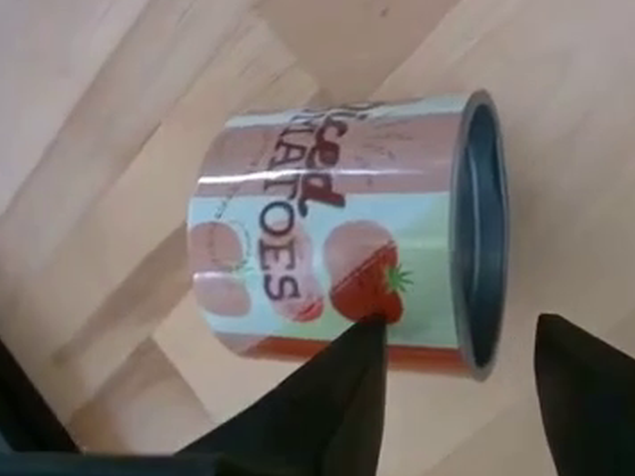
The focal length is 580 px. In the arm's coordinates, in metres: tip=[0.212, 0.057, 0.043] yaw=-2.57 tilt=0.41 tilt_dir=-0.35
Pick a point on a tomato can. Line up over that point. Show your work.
Tomato can: pixel (346, 239)
Where the gripper would land: (458, 336)
Error right in the image ≈ -0.020 m
Error up in the image ≈ 0.019 m
Image right, in the arm's axes = (cos(yaw), sin(yaw)) = (cos(-2.57), sin(-2.57)) = (-0.841, -0.541)
Image up, in the arm's axes = (-sin(yaw), cos(yaw)) = (0.541, -0.841)
Move = error right × image right + error up × image up = -0.020 × (-0.841, -0.541) + 0.019 × (0.541, -0.841) = (0.027, -0.005) m
Target = tip + move = (0.212, 0.057) + (0.027, -0.005) = (0.239, 0.052) m
Distance to move = √(0.027² + (-0.005)²) = 0.027 m
Lined up already (within 0.02 m)? 0.027 ≥ 0.02, so no
